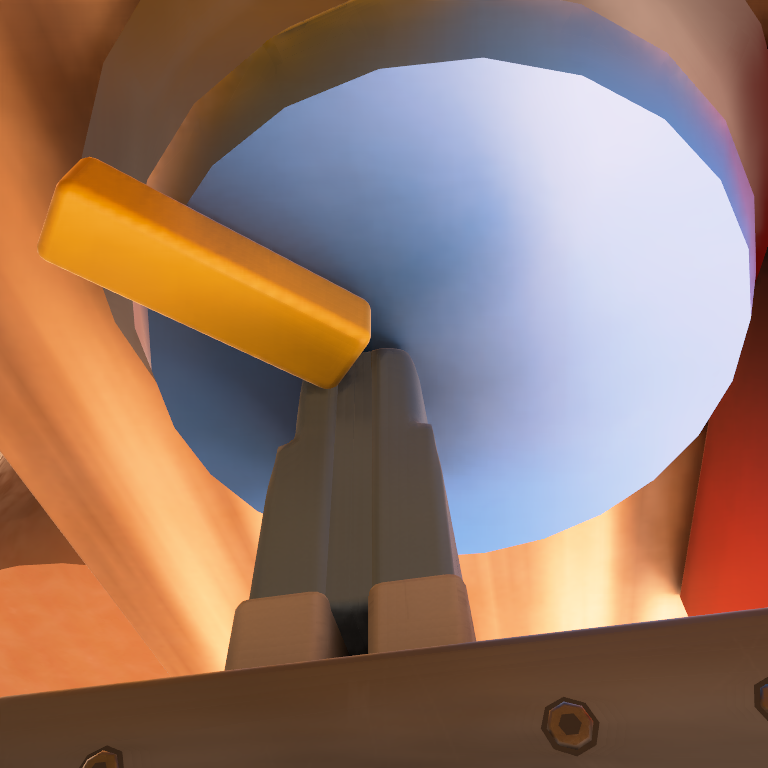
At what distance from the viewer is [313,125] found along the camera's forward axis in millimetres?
96

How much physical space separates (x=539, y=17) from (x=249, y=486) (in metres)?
0.103

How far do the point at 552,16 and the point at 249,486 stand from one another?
0.104 m

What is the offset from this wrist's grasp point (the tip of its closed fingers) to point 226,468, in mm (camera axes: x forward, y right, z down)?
(8, -32, 9)

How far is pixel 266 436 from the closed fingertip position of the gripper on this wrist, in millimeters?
22

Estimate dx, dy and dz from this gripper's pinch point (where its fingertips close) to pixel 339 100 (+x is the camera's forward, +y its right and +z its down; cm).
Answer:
(-3.7, -0.5, -4.9)

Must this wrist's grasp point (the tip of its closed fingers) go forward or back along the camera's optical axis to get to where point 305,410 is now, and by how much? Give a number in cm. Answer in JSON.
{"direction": "back", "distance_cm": 2.2}

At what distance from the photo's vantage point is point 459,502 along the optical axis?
14.7 centimetres

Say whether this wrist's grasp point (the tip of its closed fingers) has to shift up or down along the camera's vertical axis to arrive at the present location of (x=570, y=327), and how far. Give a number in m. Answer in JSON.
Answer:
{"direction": "up", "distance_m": 0.019}

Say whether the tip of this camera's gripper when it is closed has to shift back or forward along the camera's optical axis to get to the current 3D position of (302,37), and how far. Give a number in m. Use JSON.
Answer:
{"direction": "back", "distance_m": 0.032}

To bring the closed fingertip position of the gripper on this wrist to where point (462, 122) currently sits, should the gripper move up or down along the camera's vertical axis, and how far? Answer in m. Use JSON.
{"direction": "up", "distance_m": 0.047}

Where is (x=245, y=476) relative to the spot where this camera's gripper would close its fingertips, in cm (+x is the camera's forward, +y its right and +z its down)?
(0.9, -2.8, 1.1)

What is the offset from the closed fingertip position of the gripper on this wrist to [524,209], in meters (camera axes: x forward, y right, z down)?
(-0.027, 0.024, -0.036)

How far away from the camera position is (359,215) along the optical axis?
104mm

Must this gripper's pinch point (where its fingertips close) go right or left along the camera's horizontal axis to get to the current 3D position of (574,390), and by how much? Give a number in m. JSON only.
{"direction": "right", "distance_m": 0.038}

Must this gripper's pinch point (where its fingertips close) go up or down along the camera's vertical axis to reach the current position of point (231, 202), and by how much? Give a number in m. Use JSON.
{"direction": "up", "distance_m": 0.037}

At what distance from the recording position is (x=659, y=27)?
0.119 m

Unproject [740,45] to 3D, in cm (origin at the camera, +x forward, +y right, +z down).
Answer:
(12.5, 6.8, -6.4)

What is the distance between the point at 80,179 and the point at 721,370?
114 mm

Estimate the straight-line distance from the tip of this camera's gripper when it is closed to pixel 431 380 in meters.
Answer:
0.015
